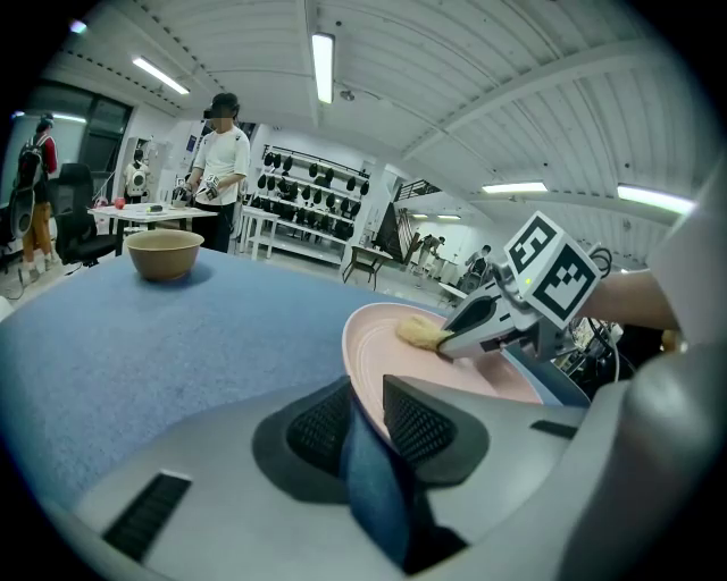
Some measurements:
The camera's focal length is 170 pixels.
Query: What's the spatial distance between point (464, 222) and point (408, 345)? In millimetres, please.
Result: About 5366 mm, straight-line.
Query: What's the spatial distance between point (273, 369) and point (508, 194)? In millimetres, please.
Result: About 4204 mm, straight-line.
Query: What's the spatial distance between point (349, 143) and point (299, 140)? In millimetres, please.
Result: About 4851 mm, straight-line.
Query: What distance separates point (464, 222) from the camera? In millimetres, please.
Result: Depth: 4304 mm.
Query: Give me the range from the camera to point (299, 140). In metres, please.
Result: Close to 5.588 m.
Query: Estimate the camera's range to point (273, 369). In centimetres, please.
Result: 12.7 cm or so.
